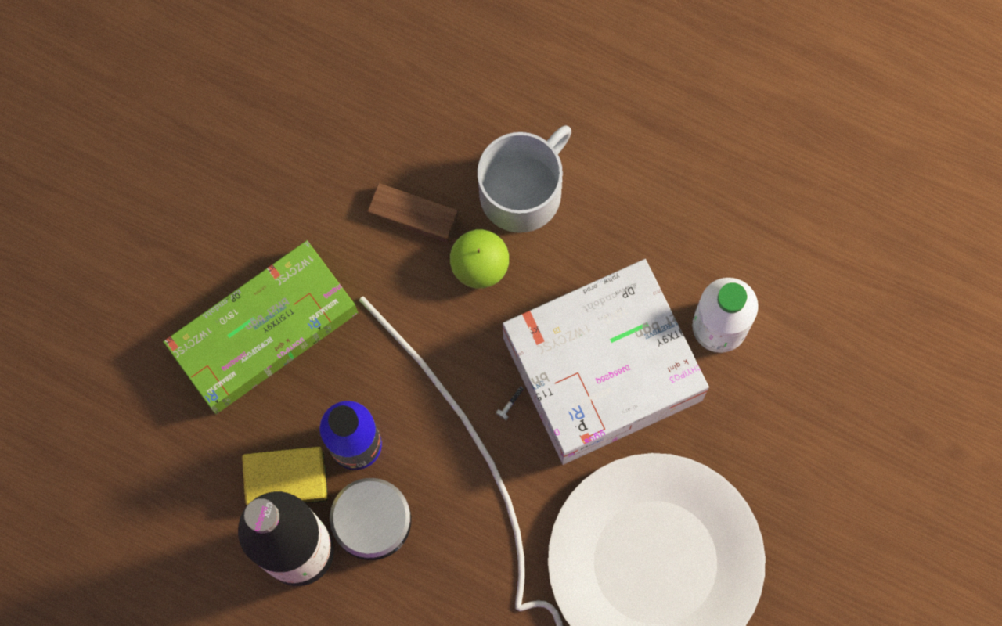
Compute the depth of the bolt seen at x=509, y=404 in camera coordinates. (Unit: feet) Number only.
6.8
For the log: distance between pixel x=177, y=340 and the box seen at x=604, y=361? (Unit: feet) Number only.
1.5
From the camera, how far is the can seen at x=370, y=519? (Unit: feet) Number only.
6.6
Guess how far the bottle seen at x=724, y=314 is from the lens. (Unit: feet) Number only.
6.5
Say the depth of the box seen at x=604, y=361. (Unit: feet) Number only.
6.6
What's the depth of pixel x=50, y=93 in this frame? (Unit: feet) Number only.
7.1
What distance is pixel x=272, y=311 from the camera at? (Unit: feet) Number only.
6.8
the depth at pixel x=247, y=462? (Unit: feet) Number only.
6.7
